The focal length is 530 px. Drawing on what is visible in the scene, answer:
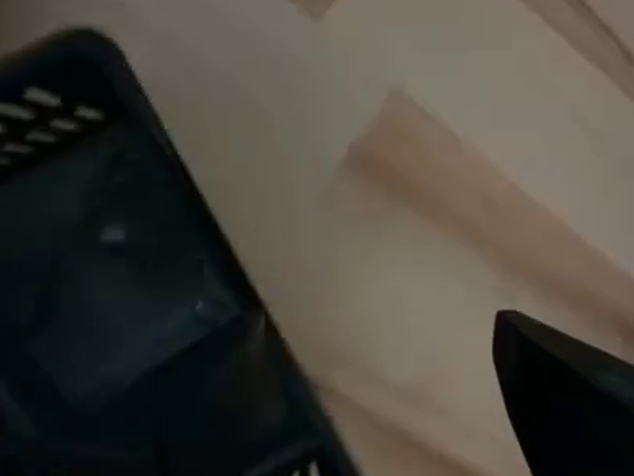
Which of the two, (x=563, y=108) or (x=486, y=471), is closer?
(x=563, y=108)

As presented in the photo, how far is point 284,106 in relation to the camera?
0.508ft

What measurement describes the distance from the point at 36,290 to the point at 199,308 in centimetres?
4.8

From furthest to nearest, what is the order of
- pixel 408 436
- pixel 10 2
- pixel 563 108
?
1. pixel 408 436
2. pixel 563 108
3. pixel 10 2

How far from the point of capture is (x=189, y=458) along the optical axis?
0.067m

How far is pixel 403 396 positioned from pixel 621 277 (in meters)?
0.090

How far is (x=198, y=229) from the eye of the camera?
161 millimetres

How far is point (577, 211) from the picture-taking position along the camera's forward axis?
175 mm

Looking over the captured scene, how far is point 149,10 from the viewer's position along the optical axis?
144mm

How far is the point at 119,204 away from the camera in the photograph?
15.7 cm

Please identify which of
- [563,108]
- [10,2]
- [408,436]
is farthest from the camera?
[408,436]

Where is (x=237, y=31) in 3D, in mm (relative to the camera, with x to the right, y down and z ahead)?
(-22, -57, 148)

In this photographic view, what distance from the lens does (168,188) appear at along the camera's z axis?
157 mm

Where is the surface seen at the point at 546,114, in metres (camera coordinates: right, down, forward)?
(0.073, -0.039, 0.165)

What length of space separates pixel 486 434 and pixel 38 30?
0.198 m

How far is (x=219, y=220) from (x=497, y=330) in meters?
0.091

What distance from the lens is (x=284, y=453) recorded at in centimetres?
18.1

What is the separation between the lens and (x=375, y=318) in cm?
17.8

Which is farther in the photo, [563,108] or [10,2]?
[563,108]

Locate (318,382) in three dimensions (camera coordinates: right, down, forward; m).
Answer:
(0.001, 0.050, 0.182)

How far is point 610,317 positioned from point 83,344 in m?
0.182

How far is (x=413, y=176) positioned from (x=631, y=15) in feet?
0.274

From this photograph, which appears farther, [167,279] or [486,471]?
[486,471]
